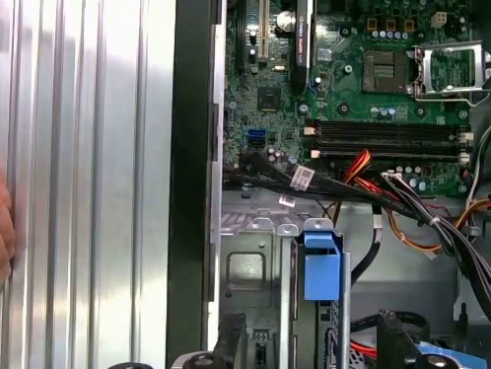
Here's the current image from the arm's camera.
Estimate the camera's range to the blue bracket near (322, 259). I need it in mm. about 228 millimeters
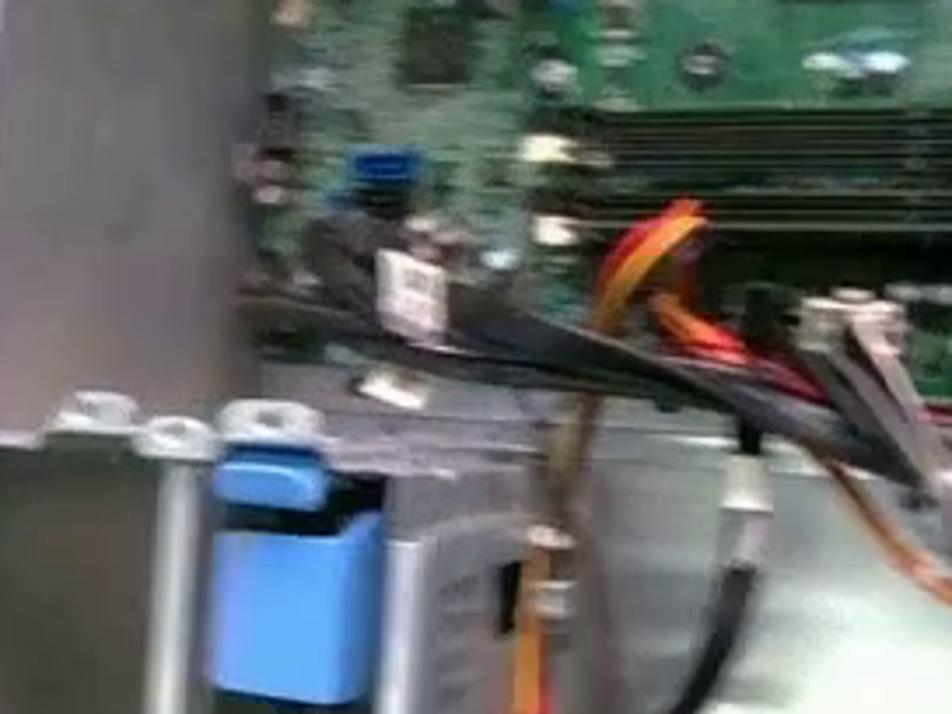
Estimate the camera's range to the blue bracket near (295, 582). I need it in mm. about 225 millimeters
